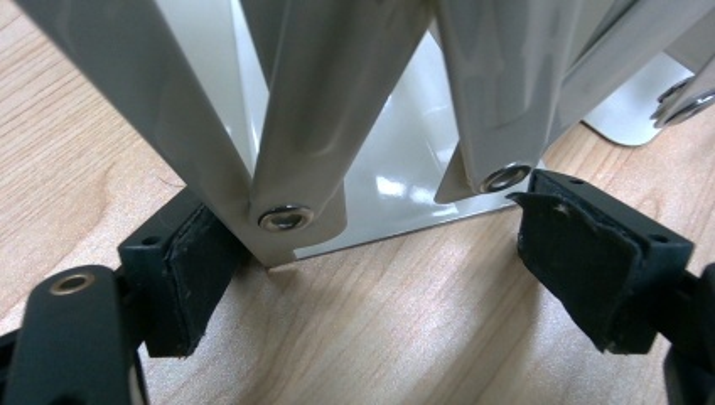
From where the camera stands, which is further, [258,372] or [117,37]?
[258,372]

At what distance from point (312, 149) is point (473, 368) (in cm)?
6.9

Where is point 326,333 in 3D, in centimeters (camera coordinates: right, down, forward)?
(-0.7, 3.3, 9.1)

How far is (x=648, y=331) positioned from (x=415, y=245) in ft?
0.170

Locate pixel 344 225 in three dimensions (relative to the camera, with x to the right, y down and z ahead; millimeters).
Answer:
(-2, 5, 75)

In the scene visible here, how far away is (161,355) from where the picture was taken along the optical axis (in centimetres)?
6.8

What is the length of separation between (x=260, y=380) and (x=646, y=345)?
0.265 feet

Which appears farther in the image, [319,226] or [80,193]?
[80,193]

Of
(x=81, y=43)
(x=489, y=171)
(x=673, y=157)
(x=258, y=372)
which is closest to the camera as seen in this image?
(x=81, y=43)

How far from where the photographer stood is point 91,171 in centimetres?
11.0

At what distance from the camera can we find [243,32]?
12.1cm

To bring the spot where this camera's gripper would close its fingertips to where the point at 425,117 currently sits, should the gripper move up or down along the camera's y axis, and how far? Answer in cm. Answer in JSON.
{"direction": "up", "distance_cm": 3.4}

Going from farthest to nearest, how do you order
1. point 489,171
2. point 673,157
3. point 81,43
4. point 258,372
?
point 673,157 → point 258,372 → point 489,171 → point 81,43

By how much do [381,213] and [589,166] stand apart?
66 millimetres

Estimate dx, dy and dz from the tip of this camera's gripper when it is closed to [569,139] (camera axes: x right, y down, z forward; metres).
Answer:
(0.057, -0.027, 0.003)

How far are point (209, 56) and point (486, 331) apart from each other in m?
0.114

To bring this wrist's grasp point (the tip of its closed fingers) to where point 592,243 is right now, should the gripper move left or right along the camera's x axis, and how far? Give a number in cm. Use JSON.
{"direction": "right", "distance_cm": 3.5}

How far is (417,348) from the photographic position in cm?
8.9

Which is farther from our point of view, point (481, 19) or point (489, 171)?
point (489, 171)

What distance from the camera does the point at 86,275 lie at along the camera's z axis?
0.060 m

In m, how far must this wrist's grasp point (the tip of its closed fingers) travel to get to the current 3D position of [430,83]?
0.050

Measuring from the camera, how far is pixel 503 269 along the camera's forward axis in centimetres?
9.7

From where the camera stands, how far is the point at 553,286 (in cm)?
8.2

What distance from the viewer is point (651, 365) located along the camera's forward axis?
0.087 meters

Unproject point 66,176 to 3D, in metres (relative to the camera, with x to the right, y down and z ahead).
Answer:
(-0.087, -0.008, 0.109)

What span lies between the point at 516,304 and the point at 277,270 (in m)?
0.063

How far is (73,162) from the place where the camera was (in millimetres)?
111
